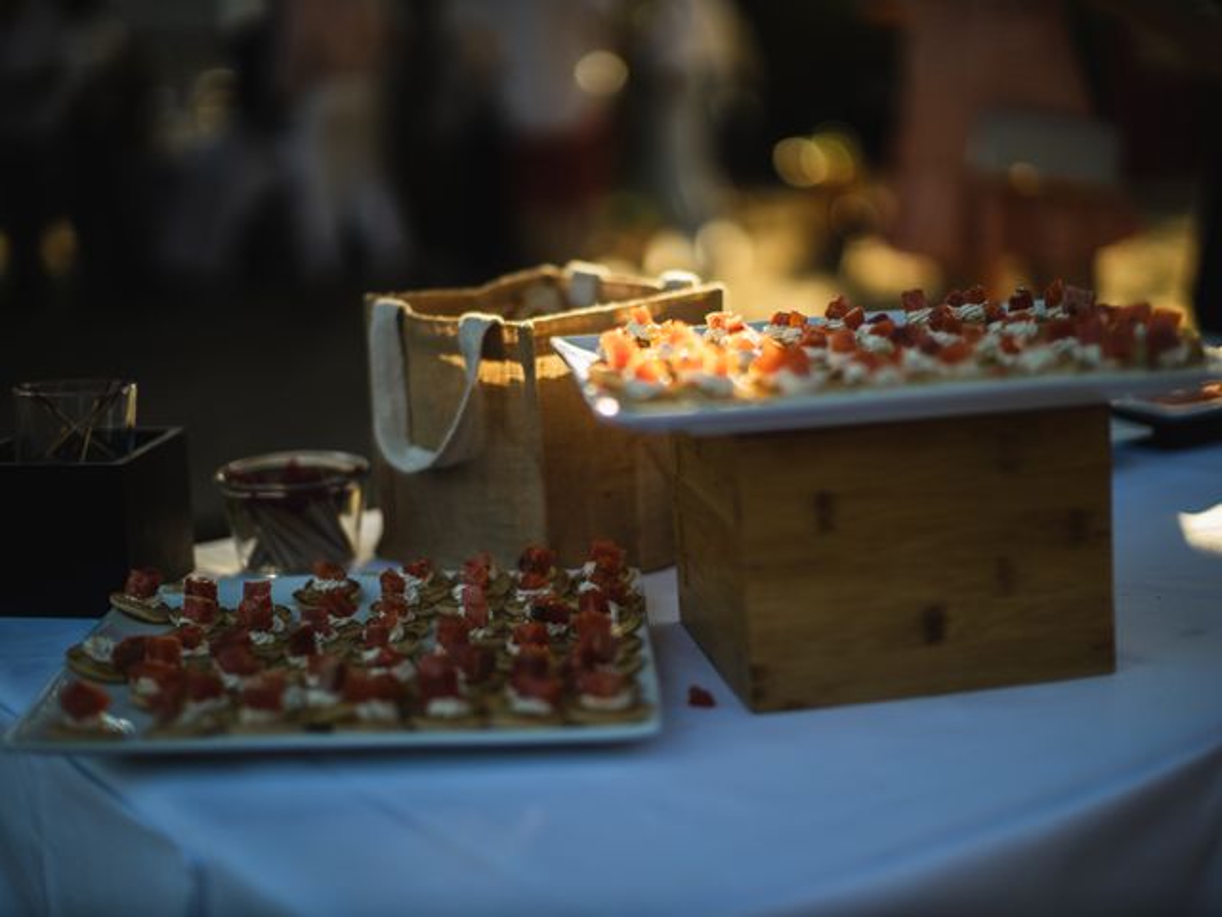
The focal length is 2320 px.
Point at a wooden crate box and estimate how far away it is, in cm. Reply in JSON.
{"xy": [898, 554], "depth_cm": 131.3}
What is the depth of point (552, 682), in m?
1.262
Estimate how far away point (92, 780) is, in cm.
126.6
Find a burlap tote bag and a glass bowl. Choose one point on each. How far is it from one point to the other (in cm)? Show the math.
Burlap tote bag: pixel (512, 421), depth ~ 154.2 cm
Glass bowl: pixel (294, 509), depth ~ 157.7 cm
Offset in the image plane ~ 16.0 cm
Depth offset = 157.7 - 154.2 = 3.5 cm
Distance = sqrt(offset in the image plane**2 + depth offset**2) = sqrt(16.0**2 + 3.5**2) = 16.4 cm
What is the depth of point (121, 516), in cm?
148.9
